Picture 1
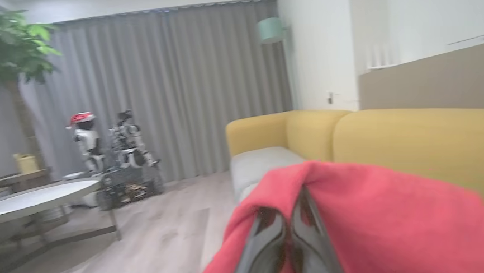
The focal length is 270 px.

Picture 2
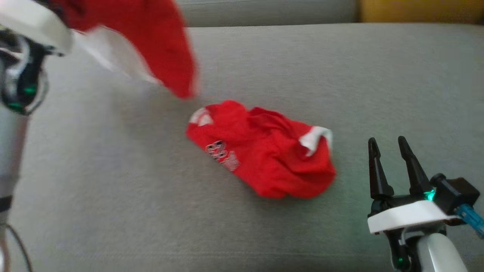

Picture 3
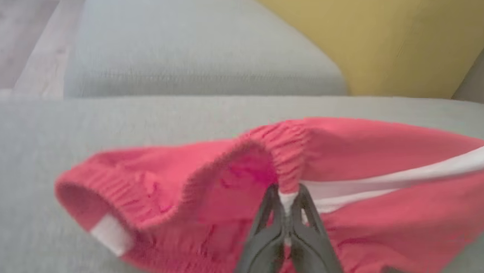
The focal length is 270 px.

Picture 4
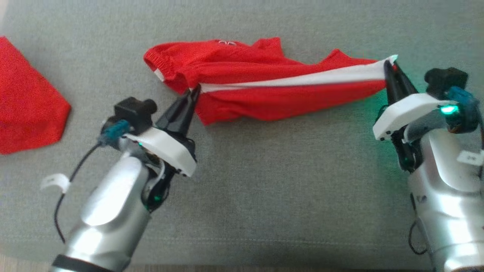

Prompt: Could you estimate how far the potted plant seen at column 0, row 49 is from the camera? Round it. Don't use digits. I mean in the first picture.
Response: Nine feet.

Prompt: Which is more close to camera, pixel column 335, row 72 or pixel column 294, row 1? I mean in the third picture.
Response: Pixel column 335, row 72.

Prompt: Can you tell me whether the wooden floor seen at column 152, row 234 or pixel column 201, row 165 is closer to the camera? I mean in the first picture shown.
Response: The wooden floor seen at column 152, row 234.

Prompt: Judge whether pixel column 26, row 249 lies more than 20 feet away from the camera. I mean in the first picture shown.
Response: No.

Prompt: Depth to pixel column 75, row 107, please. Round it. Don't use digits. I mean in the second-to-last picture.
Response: One foot.

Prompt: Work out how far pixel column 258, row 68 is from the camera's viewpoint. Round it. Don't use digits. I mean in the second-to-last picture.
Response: Two feet.

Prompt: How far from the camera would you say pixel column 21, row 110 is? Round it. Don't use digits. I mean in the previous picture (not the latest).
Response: One foot.

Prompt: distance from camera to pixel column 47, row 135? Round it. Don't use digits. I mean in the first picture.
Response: Twelve feet.

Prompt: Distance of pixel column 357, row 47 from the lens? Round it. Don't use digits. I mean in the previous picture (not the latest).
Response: Two feet.

